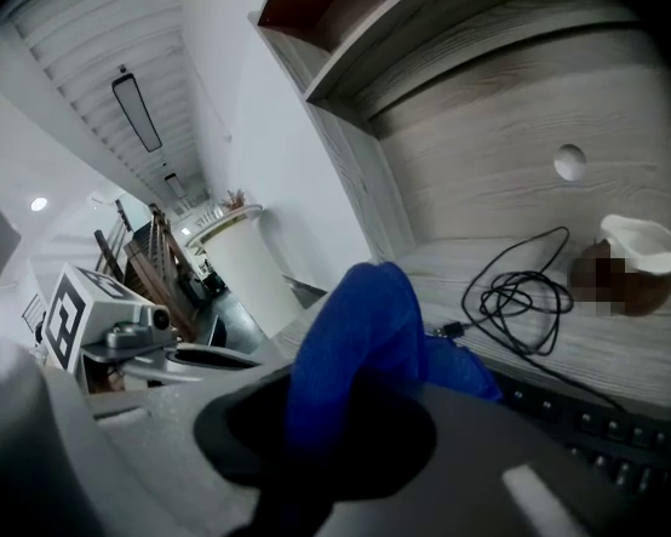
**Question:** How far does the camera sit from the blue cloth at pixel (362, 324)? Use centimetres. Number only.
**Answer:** 8

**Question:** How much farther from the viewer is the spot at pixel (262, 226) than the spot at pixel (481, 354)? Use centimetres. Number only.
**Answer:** 137

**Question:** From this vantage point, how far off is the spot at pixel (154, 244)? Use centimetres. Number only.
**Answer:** 200

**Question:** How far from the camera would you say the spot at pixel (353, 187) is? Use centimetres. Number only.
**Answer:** 30

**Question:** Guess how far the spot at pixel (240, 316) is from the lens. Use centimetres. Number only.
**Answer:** 201

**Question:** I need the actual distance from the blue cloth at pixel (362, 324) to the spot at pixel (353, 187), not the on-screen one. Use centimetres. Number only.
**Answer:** 27

